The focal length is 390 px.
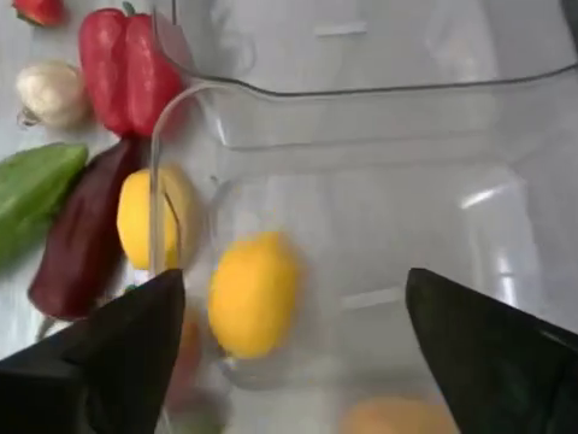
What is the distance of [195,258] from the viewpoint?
0.269 m

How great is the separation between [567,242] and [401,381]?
0.528 ft

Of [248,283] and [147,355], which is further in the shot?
[248,283]

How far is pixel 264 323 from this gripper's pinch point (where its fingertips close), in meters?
0.128

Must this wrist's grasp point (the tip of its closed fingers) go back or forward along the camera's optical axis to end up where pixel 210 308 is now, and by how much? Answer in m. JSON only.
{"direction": "forward", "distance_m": 0.125}

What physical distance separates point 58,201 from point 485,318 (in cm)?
25.2

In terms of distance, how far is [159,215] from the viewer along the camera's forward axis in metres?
0.234

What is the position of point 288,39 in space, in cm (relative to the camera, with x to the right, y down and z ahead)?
(-0.1, -14.1, 31.0)

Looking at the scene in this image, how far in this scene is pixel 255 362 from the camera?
0.260 m

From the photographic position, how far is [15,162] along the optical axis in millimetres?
232

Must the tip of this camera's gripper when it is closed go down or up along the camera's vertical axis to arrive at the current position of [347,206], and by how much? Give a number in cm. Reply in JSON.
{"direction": "up", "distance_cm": 2.8}

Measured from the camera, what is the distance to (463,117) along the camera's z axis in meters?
0.312

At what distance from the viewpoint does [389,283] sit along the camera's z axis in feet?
0.924

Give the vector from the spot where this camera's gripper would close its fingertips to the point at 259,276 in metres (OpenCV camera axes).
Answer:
(-0.020, 0.015, 0.118)

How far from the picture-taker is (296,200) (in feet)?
0.939

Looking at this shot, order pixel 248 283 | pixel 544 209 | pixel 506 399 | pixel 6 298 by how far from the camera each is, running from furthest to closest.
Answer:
pixel 544 209, pixel 6 298, pixel 248 283, pixel 506 399

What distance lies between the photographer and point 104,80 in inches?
9.27

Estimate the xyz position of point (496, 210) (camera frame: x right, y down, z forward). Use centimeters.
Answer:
(15.3, -0.5, 29.9)

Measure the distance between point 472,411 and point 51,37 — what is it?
360mm

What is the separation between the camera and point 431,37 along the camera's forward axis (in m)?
0.322

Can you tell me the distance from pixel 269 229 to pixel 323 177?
0.056 meters

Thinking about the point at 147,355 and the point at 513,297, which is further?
the point at 513,297

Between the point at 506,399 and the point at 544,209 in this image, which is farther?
the point at 544,209

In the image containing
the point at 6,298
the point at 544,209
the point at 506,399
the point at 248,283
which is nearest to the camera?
the point at 506,399

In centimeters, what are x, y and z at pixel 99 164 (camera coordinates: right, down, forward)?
(-12.7, -3.5, 25.2)

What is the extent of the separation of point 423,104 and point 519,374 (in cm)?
27.6

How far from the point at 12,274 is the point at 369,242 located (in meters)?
0.257
